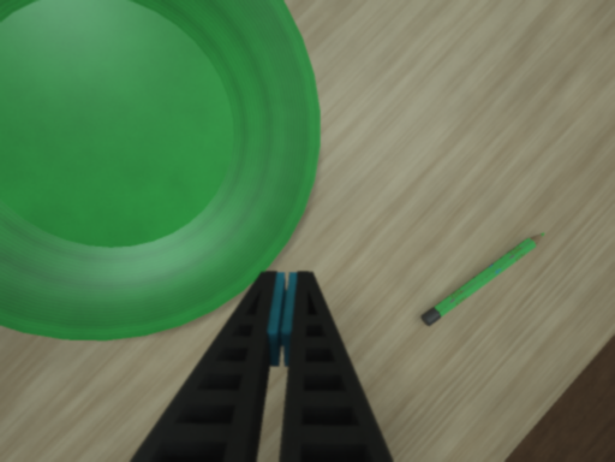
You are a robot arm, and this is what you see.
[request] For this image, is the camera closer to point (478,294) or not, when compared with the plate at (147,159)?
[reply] no
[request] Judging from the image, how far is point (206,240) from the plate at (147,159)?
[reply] about 2.3 in
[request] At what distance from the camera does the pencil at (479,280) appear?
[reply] about 12.2 in
